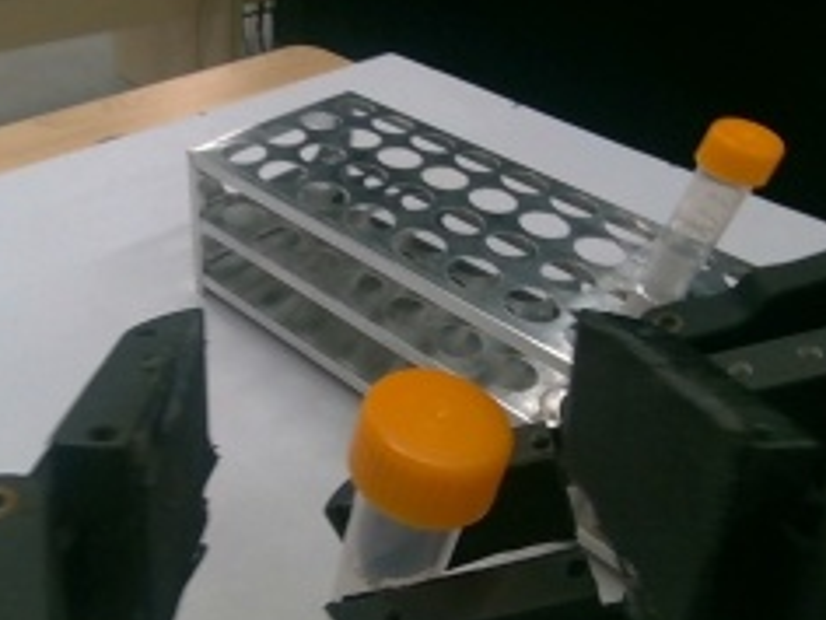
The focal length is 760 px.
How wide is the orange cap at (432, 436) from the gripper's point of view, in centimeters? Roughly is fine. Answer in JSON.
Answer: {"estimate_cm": 2}
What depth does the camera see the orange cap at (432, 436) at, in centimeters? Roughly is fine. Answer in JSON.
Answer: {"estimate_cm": 10}
